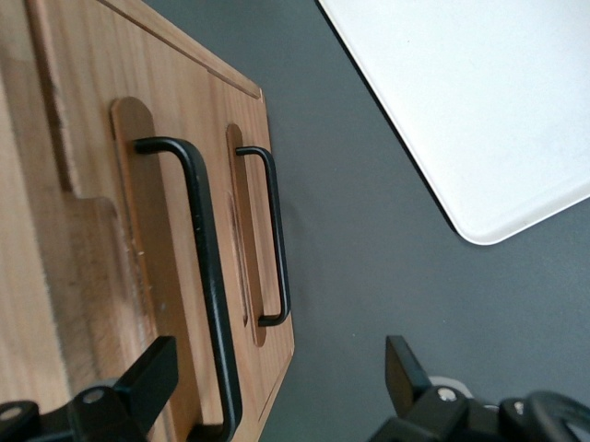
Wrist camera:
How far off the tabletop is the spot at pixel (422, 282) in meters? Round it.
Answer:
0.00 metres
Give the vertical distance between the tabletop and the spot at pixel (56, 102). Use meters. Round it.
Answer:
0.32 metres
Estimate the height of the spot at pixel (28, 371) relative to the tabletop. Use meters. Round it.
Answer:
0.34 metres
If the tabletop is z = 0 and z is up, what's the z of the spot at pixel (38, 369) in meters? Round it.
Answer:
0.34 metres
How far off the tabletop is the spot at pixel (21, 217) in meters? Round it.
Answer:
0.34 metres
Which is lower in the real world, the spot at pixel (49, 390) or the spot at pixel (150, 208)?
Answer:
the spot at pixel (150, 208)
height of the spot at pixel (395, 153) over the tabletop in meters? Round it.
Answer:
0.00 metres
